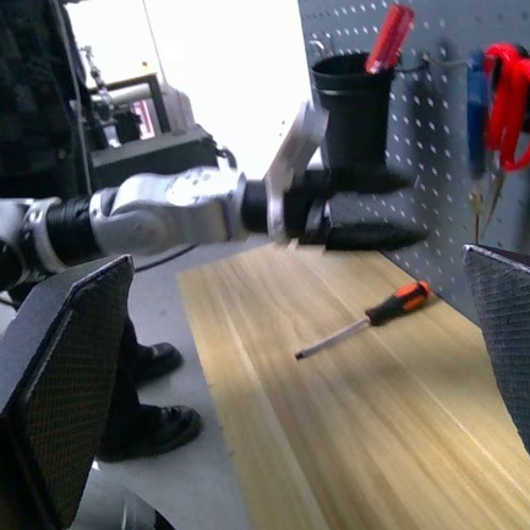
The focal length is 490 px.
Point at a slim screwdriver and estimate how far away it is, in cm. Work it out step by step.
Pixel: (413, 295)
Edge pixels: (299, 351), (430, 288)
Span in the image = sqrt((430 - 299)**2 + (351 - 288)**2) = 145 px
Physical span ~ 17.4 cm
Depth = focal length * physical span / span in the image = 490 * 17.4 / 145 = 58.8 cm
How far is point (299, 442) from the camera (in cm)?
41.8
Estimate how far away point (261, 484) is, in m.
0.389
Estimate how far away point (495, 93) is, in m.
0.338
